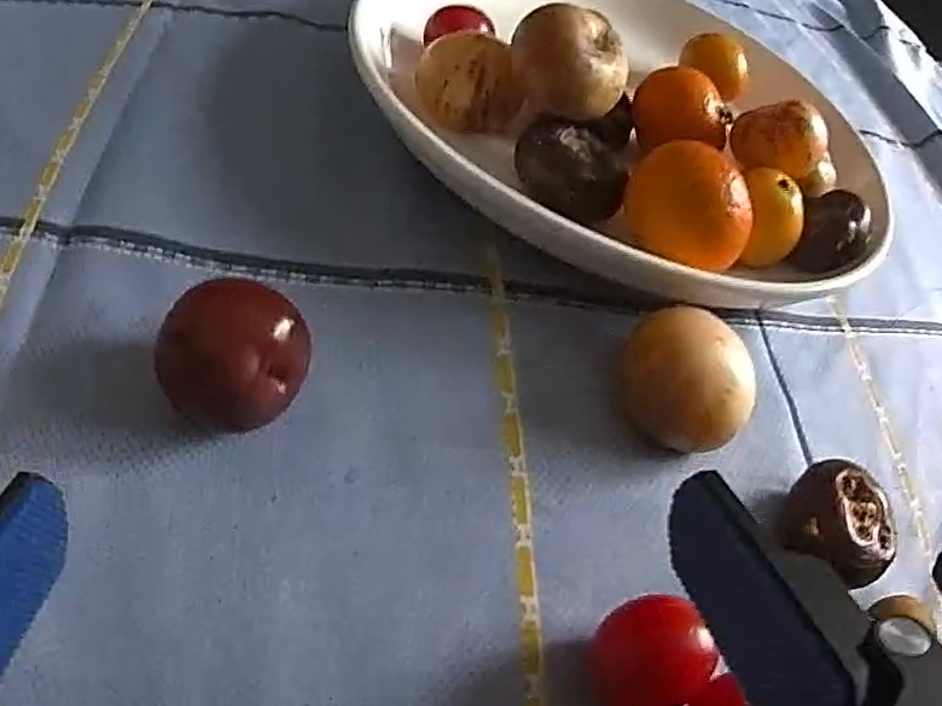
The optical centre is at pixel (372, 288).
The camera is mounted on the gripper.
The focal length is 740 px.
Estimate the offset from the camera to the pale pear in millimetres, expressed along x right, y up, z backward. -> (92, -29, -196)
Roughly where is the dark red plum relative to the camera, in millimetres? Use x right, y up, z backward for the axes and give x, y, z. -> (-32, -20, -177)
